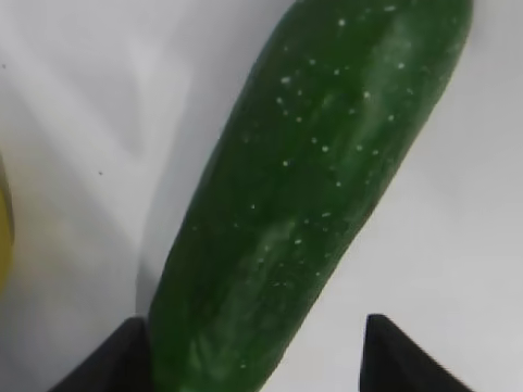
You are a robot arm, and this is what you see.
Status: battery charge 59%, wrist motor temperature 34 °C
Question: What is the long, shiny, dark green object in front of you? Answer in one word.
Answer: Cucumber

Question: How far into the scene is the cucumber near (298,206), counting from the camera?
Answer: around 127 millimeters

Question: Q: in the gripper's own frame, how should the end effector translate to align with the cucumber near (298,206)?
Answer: 12 millimeters to the right and 28 millimeters up

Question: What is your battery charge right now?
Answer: It is 59%.

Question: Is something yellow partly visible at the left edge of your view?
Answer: Yes, at the left edge.

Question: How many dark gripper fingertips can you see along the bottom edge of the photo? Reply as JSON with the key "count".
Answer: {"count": 2}

